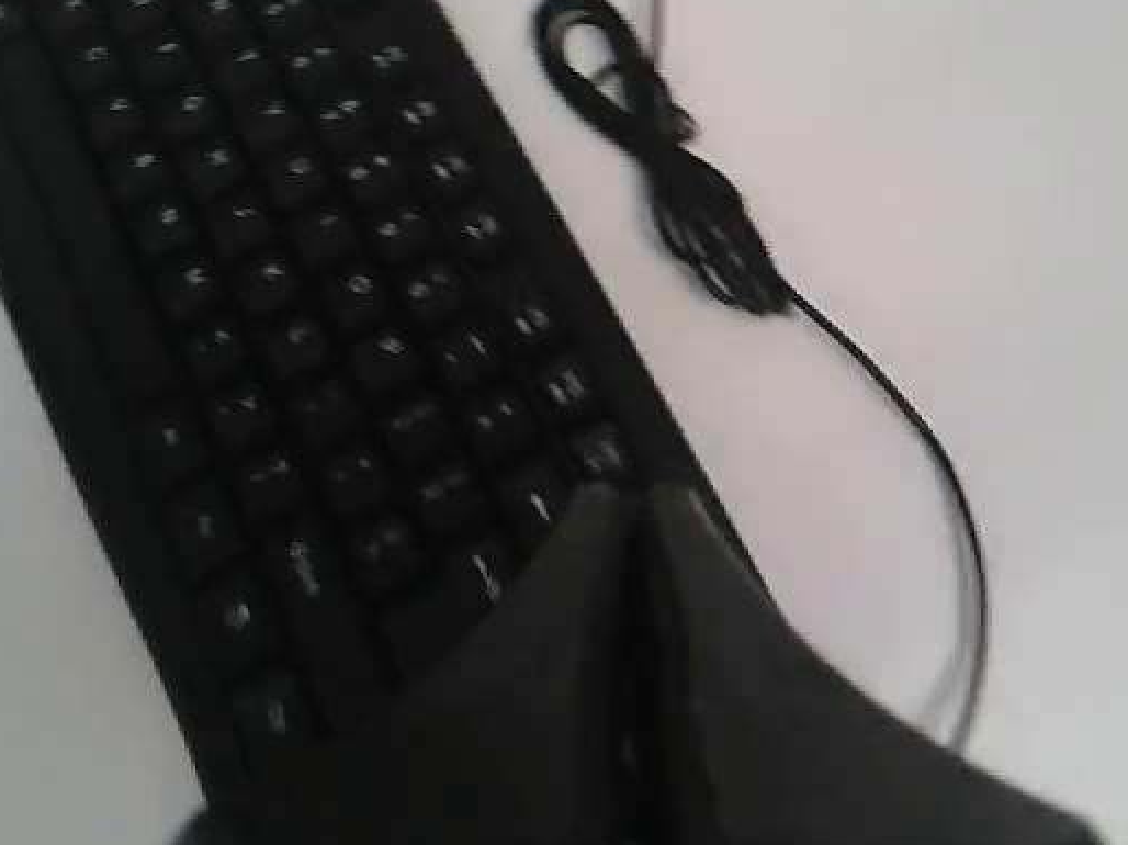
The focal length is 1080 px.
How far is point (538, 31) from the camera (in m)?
0.32
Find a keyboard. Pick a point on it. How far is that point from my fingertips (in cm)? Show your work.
Where the fingertips would meet: at (631, 620), depth ≈ 12.0 cm
Keyboard: at (334, 361), depth ≈ 27.5 cm
Ahead = object depth - fingertip depth = 27.5 - 12.0 = 15.5 cm
Right of the fingertips ≈ -7.3 cm
Down from the fingertips ≈ -2.2 cm
Straight-line distance = sqrt(ahead^2 + right^2 + down^2) = sqrt(15.5^2 + (-7.3)^2 + (-2.2)^2) = 17.3 cm
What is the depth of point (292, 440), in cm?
27.0
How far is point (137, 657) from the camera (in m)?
0.27
